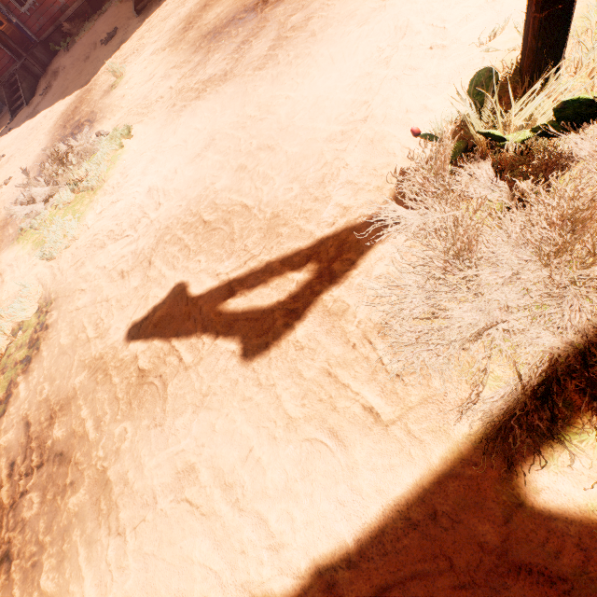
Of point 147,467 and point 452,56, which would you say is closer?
point 147,467

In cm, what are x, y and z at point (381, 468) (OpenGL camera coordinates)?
(37, -76, -133)

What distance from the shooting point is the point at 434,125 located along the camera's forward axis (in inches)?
81.0

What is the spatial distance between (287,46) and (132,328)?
12.3 feet

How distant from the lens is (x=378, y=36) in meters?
2.84

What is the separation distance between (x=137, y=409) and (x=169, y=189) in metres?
2.44

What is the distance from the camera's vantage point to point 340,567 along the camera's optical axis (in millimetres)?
1238

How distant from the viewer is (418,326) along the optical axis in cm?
126

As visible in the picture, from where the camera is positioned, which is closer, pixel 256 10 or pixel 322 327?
pixel 322 327

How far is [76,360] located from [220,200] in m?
2.04

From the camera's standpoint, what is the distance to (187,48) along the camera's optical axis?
5531 millimetres

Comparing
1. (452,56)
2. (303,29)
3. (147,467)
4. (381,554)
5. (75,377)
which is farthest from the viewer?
(303,29)

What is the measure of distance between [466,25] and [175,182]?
3061mm

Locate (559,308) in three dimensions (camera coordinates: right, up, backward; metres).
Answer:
(1.00, -0.04, -1.14)

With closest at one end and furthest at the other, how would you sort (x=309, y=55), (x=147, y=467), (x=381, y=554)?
1. (x=381, y=554)
2. (x=147, y=467)
3. (x=309, y=55)

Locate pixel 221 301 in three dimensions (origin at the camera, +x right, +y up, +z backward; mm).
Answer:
(-586, -25, -2271)

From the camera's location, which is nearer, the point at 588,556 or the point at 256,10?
the point at 588,556

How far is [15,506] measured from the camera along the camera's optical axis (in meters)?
2.35

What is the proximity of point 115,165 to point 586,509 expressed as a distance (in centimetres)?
593

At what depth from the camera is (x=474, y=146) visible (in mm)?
1669

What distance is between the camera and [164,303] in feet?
8.50

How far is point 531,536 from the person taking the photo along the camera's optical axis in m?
1.04

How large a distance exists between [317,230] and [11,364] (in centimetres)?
383
